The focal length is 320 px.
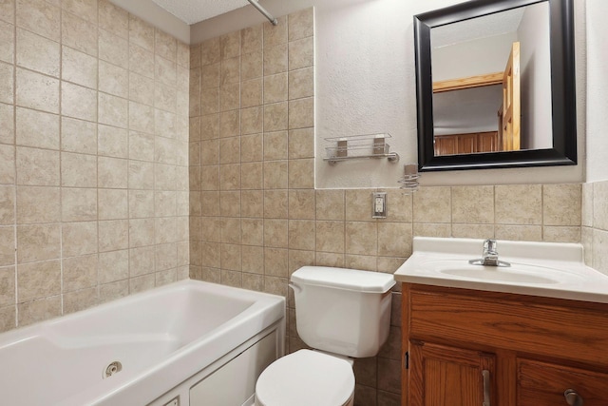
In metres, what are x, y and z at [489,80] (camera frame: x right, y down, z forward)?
(0.85, -0.56, 1.46)

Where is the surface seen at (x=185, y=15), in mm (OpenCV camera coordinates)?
(-799, -1265, 2154)

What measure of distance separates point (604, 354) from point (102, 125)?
2285 millimetres

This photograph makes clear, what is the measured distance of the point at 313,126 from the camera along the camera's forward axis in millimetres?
1840

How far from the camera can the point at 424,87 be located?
1.56m

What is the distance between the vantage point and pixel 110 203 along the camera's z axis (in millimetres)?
1786

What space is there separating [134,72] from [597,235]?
2395 mm

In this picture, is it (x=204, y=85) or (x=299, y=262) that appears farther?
(x=204, y=85)

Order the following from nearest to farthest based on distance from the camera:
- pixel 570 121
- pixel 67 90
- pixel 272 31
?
pixel 570 121
pixel 67 90
pixel 272 31

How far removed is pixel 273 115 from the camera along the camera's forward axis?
1952mm

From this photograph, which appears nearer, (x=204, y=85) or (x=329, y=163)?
(x=329, y=163)

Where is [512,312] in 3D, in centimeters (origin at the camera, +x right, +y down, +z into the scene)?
(65, 34, 100)

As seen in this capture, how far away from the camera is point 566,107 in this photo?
1324 millimetres

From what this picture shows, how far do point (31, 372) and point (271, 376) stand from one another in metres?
0.99

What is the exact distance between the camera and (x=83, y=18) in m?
1.66

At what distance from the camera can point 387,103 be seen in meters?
1.67

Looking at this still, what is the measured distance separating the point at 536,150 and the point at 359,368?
1350 millimetres

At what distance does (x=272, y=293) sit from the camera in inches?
77.4

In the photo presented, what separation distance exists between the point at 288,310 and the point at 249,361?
39 centimetres

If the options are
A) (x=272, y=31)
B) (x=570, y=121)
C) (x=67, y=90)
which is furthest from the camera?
(x=272, y=31)

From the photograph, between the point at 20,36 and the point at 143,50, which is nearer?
the point at 20,36

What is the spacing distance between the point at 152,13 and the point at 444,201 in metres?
2.08

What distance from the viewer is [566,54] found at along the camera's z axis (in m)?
1.32
